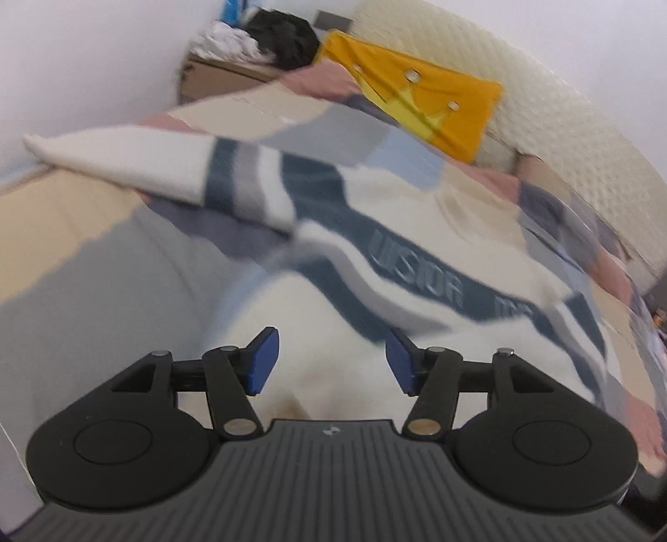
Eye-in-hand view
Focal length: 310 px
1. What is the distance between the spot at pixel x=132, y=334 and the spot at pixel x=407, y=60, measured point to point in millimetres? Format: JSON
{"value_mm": 1132}
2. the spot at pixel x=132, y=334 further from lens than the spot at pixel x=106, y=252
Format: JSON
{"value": false}
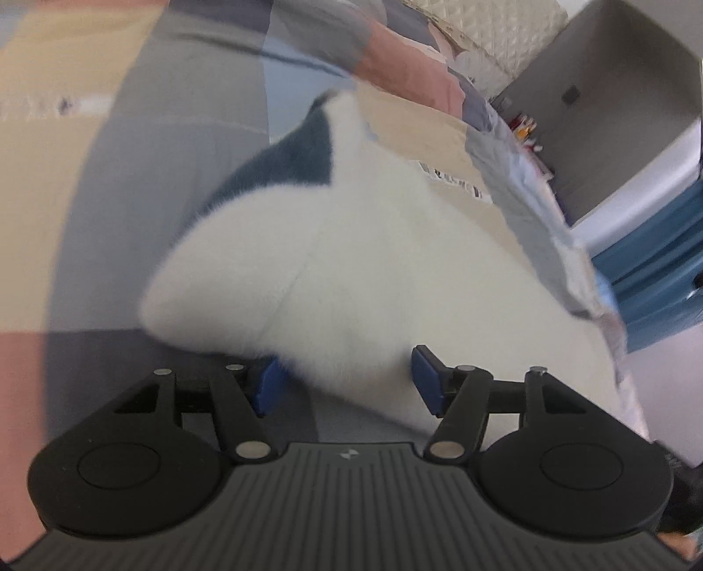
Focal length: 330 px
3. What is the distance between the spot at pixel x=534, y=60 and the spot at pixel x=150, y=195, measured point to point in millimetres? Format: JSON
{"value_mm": 1274}
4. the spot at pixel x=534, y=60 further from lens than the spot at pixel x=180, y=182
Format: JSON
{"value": true}
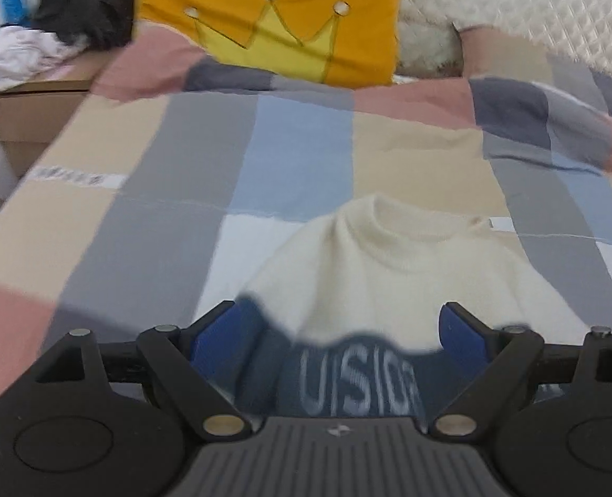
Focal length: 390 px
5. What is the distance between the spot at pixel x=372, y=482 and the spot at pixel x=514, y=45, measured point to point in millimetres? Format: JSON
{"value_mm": 1020}
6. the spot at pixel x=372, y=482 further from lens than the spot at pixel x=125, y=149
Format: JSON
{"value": false}
